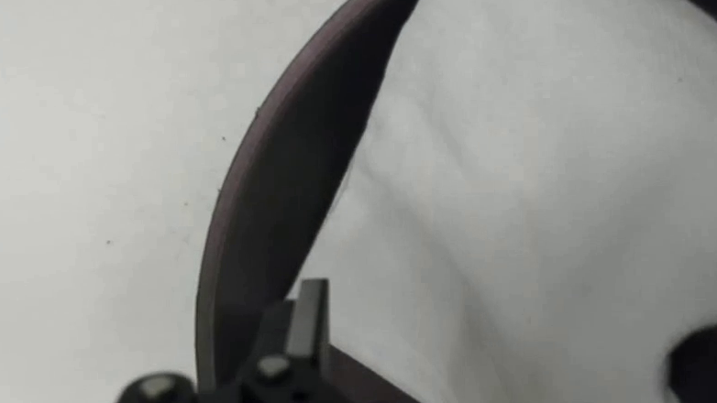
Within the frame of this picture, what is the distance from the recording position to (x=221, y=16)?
0.27 metres

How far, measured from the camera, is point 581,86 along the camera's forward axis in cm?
15.1

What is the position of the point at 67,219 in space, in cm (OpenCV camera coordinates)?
(-12.8, 0.8, 29.6)

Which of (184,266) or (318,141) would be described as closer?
(318,141)

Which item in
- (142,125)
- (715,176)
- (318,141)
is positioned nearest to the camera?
(715,176)

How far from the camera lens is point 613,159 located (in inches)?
5.85

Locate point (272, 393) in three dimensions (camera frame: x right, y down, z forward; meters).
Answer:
(-0.014, 0.032, 0.110)

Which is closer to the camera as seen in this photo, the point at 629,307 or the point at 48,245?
the point at 629,307

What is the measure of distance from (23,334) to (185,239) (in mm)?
92

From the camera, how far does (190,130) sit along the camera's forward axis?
28.2 centimetres

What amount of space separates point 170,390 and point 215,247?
0.13 m

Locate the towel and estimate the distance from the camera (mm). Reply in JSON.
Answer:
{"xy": [554, 131], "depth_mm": 154}

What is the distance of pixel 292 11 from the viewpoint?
0.27 metres

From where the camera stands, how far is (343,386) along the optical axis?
0.28 metres

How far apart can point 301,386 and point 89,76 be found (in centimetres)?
22.0

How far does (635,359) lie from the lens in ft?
0.50

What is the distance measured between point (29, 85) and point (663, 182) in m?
0.26

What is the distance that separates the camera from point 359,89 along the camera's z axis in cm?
24.6
